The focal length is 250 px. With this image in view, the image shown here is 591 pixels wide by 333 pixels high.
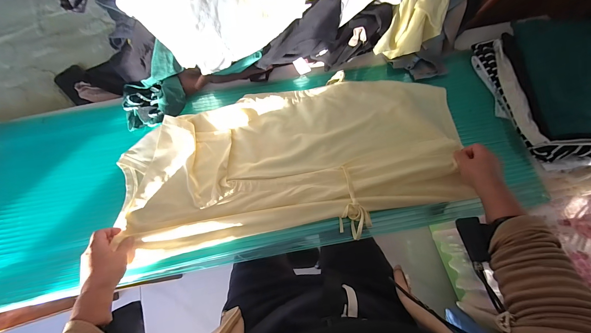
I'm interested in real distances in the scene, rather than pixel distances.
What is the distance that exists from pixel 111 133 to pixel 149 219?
24.4 centimetres

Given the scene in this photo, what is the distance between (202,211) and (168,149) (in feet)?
0.555

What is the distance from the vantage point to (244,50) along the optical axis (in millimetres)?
527

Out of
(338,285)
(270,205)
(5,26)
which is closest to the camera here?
(338,285)

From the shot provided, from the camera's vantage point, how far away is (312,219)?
510 mm

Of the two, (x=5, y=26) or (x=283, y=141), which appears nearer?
(x=283, y=141)

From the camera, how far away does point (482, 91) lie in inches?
24.45

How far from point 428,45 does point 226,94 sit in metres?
0.540

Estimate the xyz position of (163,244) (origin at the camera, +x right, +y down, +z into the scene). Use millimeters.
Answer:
(-261, 153, 495)

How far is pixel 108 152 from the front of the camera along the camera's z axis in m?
0.592

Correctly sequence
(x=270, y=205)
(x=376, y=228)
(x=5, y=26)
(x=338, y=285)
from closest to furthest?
(x=338, y=285) → (x=270, y=205) → (x=376, y=228) → (x=5, y=26)

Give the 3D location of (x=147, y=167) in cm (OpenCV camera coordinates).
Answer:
(-32.8, 0.1, 55.5)

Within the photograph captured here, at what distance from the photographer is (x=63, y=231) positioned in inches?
21.67

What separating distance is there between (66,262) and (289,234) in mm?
506

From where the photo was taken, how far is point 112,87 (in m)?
0.642

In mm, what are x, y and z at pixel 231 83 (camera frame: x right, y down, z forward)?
(-166, -216, 648)

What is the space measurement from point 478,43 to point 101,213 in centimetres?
101.9

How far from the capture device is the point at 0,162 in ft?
1.808

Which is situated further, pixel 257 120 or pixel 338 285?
pixel 257 120

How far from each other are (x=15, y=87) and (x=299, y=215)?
854 millimetres

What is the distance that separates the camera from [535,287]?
1.055ft

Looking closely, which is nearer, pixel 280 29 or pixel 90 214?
pixel 280 29

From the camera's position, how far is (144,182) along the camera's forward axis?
0.542m
